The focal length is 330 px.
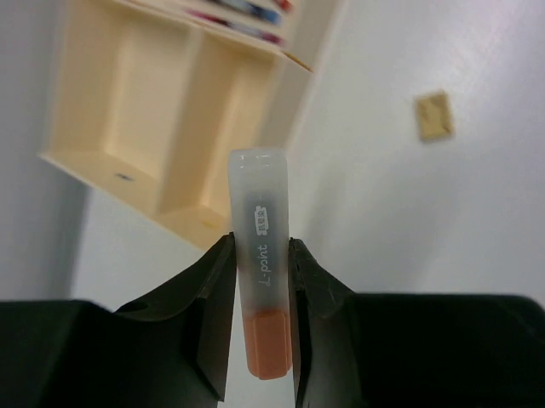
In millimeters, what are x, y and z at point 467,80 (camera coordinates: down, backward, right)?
(-91, -243, 141)

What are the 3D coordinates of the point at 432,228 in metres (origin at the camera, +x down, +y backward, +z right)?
(0.019, -0.269, 0.127)

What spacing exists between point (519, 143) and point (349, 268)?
0.533ft

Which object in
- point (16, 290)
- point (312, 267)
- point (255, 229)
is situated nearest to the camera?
point (312, 267)

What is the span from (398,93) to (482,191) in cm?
10.0

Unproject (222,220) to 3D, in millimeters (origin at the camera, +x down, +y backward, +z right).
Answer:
(16, -338, -54)

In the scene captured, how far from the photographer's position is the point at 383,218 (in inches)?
11.16

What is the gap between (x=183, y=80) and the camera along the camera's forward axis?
259 mm

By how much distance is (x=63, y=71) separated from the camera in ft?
1.050

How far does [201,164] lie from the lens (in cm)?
32.7

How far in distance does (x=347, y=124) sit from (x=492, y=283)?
0.171 meters

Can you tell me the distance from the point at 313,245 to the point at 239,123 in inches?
5.37

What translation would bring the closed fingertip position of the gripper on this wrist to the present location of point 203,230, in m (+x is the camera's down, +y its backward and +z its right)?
(0.006, -0.156, -0.060)

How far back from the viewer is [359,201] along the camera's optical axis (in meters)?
0.289

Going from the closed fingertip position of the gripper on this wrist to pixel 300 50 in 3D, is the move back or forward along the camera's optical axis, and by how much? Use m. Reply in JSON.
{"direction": "forward", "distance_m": 0.097}

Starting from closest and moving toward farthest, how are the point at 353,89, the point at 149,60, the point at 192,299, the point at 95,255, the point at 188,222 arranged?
the point at 192,299 → the point at 353,89 → the point at 188,222 → the point at 149,60 → the point at 95,255

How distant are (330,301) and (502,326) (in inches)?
1.91

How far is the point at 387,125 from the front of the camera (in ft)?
0.887

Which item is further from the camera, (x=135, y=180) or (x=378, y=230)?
(x=135, y=180)

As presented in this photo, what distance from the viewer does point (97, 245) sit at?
0.439 m

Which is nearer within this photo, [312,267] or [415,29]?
[312,267]

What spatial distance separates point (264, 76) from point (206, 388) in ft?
0.901

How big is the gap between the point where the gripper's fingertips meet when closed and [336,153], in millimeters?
166

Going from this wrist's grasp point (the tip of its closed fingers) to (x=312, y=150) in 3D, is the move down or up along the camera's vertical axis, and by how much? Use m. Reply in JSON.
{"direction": "up", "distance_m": 0.067}

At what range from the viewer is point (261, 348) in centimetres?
14.8

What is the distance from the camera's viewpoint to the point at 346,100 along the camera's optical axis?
11.04 inches

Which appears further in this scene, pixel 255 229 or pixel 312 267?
pixel 255 229
